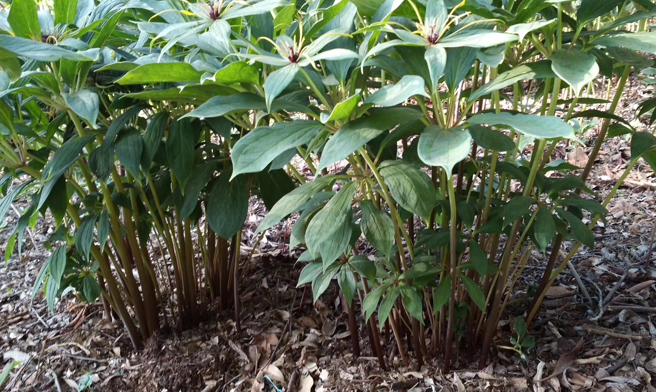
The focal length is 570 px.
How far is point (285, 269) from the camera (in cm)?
115.5
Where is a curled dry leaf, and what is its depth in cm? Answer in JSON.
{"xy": [565, 361], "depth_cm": 81.4}
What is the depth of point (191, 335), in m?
0.97
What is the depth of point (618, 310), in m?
0.91
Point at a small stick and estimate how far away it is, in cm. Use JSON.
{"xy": [609, 332], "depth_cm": 85.4}
